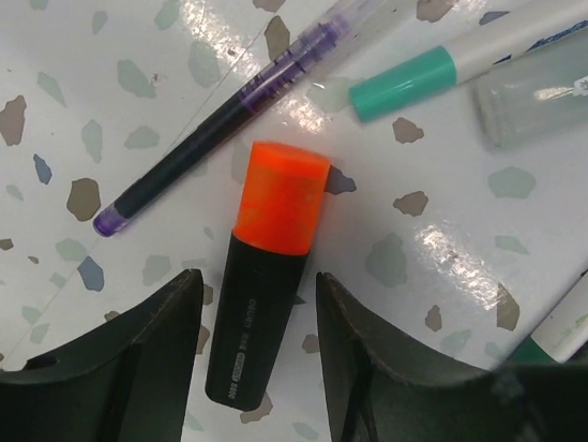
<question>distance camera the orange-capped black marker at x=277, y=200</question>
<answer>0.131 metres.</answer>
<question>Measure how far the dark blue pen at x=222, y=133 and the teal-tipped white marker at x=415, y=74 are from each other.</question>
<answer>0.064 metres.</answer>
<question>Give the depth of the dark blue pen at x=222, y=133 relative to the camera.</question>
<answer>0.139 metres.</answer>
<question>Identify the one closer to the camera: the teal-tipped white marker at x=415, y=74 or pixel x=157, y=273.</question>
<answer>The teal-tipped white marker at x=415, y=74.</answer>
<question>Determine whether pixel x=406, y=28 is located at a distance greater than 0.2 metres from the camera.</question>
<answer>No.</answer>
